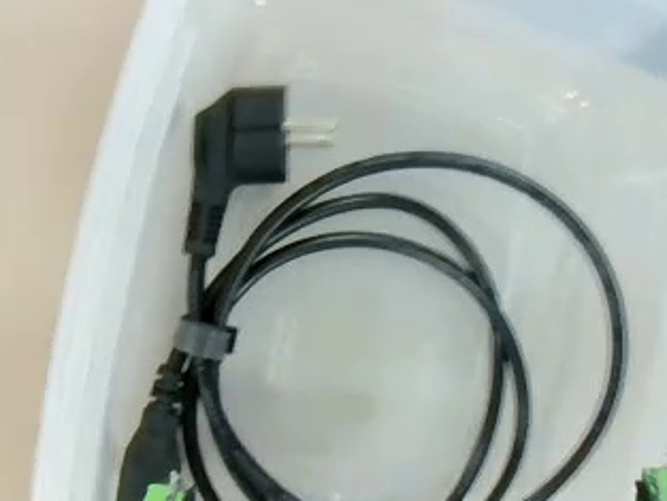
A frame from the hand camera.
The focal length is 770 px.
How far does the camera sit from pixel 192,137, in centimetres? -> 28.8 cm
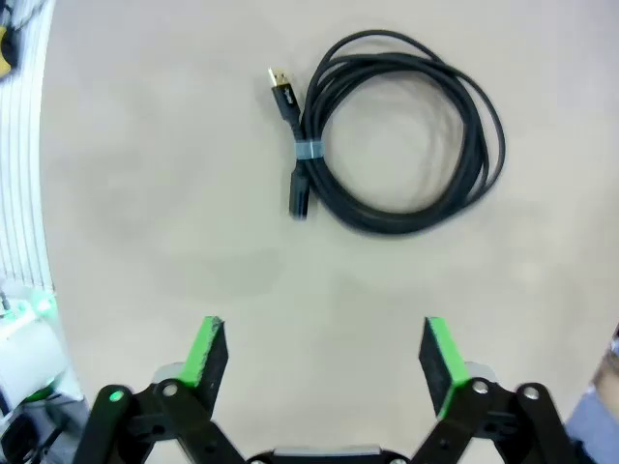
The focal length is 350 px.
How far does the camera sit from pixel 49,56, in centimetres? -> 21.8 cm
